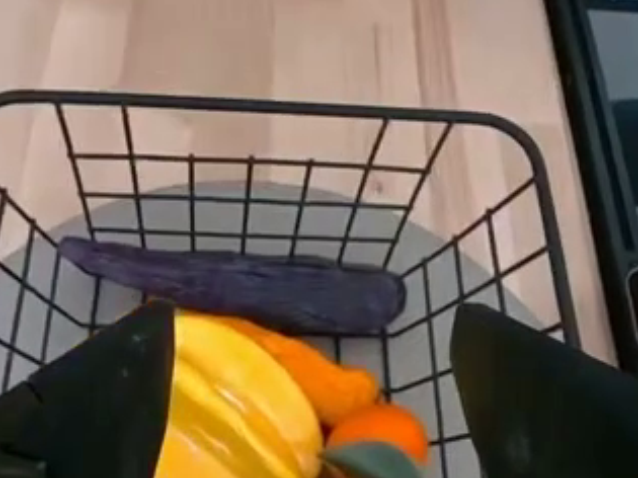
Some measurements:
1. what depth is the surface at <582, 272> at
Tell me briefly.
Around 43.8 cm.
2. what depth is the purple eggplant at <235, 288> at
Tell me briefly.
Around 33.2 cm.
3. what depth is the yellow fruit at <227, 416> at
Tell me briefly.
Around 28.8 cm.
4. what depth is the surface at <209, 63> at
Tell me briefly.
Around 46.4 cm.
